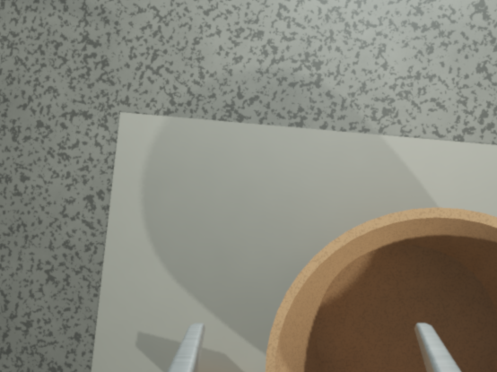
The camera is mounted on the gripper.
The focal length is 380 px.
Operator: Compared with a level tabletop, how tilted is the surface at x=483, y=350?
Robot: 0°
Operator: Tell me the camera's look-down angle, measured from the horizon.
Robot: 77°
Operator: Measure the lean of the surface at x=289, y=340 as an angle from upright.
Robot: 12°
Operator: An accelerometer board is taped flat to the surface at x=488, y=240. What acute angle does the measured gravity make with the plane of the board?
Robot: 12°
